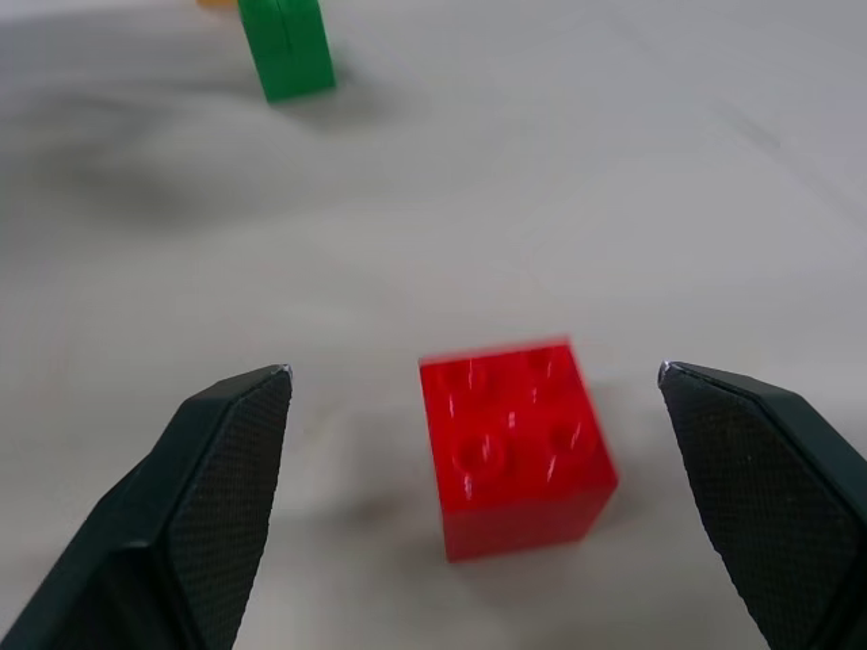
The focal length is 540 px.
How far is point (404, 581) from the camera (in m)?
0.108
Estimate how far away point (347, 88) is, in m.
0.224
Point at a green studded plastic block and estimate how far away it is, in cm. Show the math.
Position in the image: (285, 30)
Edge pixels: (252, 52), (326, 35)
Size in pixels = sqrt((326 - 252)^2 + (52 - 35)^2) = 76 px
Real size: about 2.9 cm
Distance from the camera = focal length * real size / size in pixels = 540 * 2.9 / 76 = 20.6 cm
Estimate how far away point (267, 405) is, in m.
0.087
